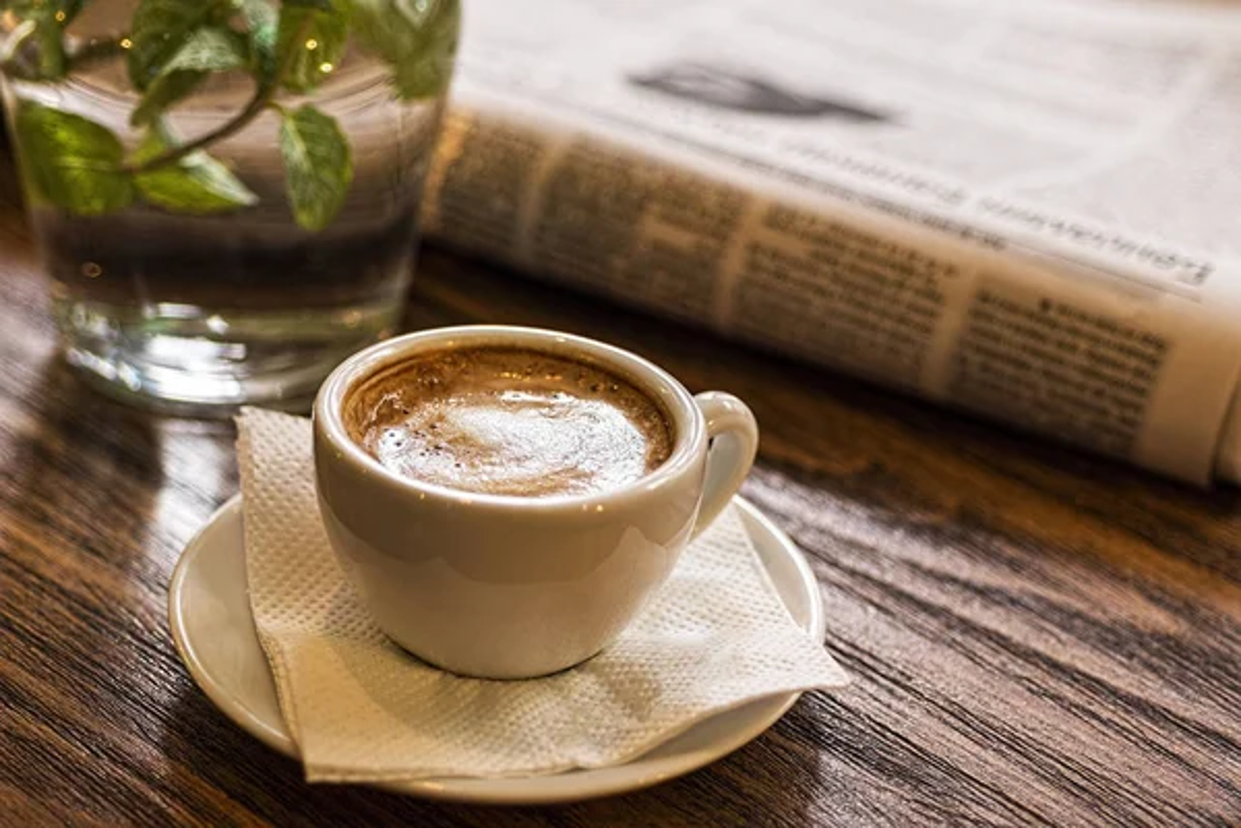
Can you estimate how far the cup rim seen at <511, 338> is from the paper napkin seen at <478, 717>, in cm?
Straight line: 8.2 cm.
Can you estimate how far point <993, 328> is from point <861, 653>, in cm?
Straight line: 12.3 cm.
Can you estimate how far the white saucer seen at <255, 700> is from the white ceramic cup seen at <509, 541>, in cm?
Straight line: 5.3 cm.
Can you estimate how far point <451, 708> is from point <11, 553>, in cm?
Straight line: 11.4 cm.
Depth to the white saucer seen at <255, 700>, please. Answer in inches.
Around 15.2 in.
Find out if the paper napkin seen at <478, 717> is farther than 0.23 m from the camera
Yes.
